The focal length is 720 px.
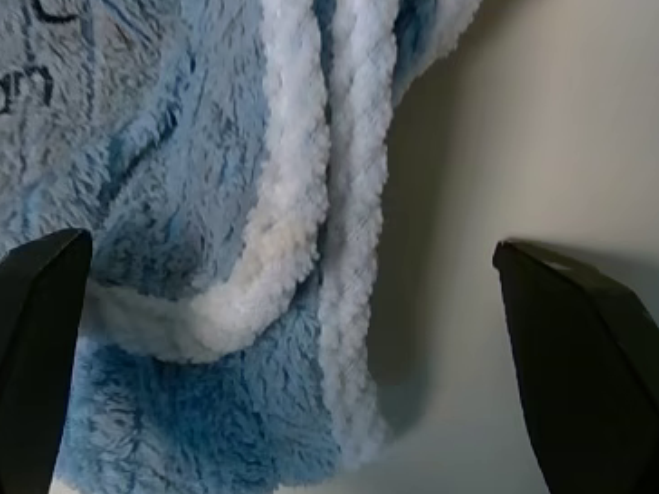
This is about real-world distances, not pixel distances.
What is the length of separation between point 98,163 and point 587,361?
83 mm

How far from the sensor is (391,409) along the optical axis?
0.423ft

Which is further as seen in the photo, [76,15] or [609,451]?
[76,15]

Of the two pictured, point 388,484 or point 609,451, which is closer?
point 609,451

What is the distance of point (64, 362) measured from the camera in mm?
101

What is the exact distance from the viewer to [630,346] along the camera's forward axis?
92 millimetres

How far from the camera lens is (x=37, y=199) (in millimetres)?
124

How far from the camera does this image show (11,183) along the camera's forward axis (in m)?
0.13

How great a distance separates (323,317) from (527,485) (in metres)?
0.04

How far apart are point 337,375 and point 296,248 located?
0.071 ft

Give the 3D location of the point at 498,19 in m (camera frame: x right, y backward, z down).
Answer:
(0.029, -0.124, -0.039)

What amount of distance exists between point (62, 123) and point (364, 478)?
8.5cm

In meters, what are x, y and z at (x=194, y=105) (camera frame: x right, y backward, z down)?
(-0.022, -0.115, -0.023)

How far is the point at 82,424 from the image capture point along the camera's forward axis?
11.5cm

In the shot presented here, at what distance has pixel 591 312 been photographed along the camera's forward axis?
98 mm

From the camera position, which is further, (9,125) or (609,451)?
(9,125)

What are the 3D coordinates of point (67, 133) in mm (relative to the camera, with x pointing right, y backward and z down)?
(-48, -126, -21)

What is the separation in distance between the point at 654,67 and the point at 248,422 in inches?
3.29

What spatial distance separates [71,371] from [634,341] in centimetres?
7.7

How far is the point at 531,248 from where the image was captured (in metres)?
0.12

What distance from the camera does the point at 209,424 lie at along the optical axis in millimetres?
114
